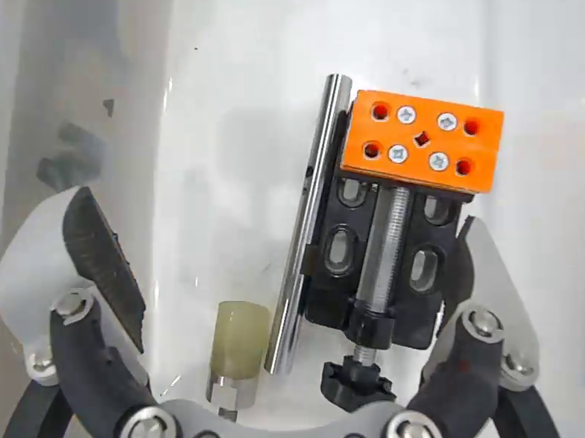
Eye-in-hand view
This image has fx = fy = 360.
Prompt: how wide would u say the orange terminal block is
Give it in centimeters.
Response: Approx. 3.1 cm

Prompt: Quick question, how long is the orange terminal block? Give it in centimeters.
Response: Approx. 5.3 cm

